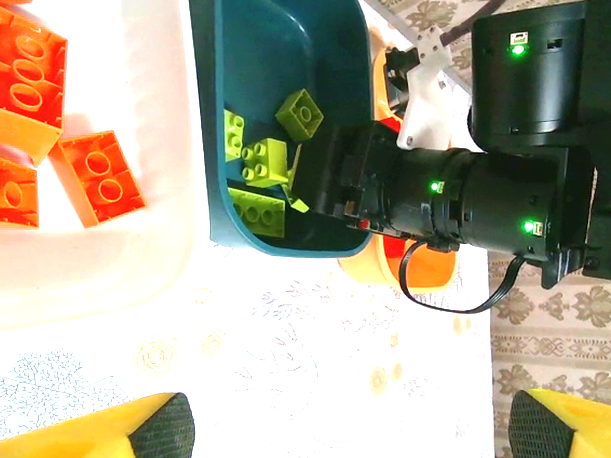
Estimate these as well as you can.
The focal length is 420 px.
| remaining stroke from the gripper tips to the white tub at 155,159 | 189 mm. |
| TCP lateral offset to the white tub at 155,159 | 118 mm left. |
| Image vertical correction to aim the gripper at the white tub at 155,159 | Up. |
